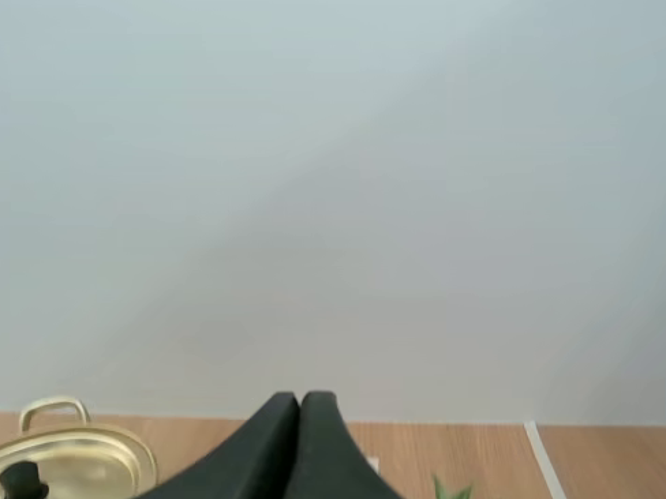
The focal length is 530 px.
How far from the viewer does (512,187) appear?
466mm

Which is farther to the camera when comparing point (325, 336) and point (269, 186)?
point (325, 336)

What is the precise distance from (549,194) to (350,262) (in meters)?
0.193

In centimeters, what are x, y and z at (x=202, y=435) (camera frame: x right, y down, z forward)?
(-11.1, 16.0, 45.5)

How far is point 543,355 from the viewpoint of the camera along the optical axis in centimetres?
53.3

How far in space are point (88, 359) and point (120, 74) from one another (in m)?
0.309

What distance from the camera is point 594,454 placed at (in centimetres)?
38.6

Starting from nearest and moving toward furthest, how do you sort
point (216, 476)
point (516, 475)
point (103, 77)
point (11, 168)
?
point (216, 476), point (516, 475), point (103, 77), point (11, 168)

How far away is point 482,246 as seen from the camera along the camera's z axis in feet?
1.616

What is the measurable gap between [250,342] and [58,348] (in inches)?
8.40

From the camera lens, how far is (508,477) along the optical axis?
382 mm

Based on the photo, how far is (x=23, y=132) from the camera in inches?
19.17

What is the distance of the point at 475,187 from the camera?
47.0cm

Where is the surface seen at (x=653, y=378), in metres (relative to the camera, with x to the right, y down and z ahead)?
(0.337, 0.136, 0.532)

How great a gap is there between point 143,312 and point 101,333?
2.16 inches

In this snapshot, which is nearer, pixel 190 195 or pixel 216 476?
pixel 216 476

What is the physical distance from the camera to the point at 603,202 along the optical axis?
46.4 centimetres

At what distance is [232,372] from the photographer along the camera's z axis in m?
0.567

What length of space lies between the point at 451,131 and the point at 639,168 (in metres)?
0.169

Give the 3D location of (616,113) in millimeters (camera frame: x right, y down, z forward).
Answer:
(236, -113, 432)

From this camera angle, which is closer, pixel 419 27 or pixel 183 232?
pixel 419 27

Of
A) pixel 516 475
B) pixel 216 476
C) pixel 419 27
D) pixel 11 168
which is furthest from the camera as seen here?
pixel 11 168

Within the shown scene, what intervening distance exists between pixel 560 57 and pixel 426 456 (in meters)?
0.335
